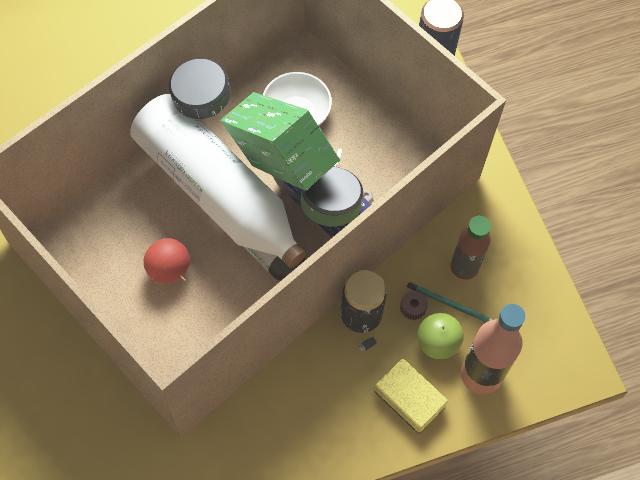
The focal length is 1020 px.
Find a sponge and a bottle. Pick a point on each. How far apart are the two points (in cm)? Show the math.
Sponge: at (410, 396), depth ≈ 140.2 cm
Bottle: at (215, 179), depth ≈ 141.1 cm
Offset across the image ≈ 40.1 cm
Depth offset = 141.1 - 140.2 = 0.9 cm
Distance = √(offset across the image² + depth offset²) = √(40.1² + 0.9²) = 40.1 cm
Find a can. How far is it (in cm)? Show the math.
Pixel: (333, 198)
Edges: (309, 217), (359, 181)
Size in pixels = √((359 - 309)² + (217 - 181)²) = 62 px
True size ≈ 8.6 cm
Distance from the camera = focal length × true size / size in pixels = 1020 × 8.6 / 62 = 141.5 cm
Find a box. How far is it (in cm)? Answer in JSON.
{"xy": [281, 140], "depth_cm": 131.7}
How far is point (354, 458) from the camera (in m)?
1.395
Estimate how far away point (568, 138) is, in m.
2.433
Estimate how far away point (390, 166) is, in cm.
158.8
